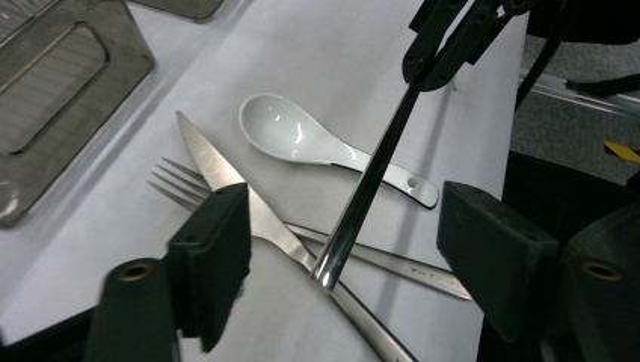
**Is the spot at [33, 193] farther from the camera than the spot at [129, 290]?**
Yep.

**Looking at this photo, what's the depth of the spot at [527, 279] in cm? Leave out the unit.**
6.6

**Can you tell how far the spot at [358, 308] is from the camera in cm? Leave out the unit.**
17.2

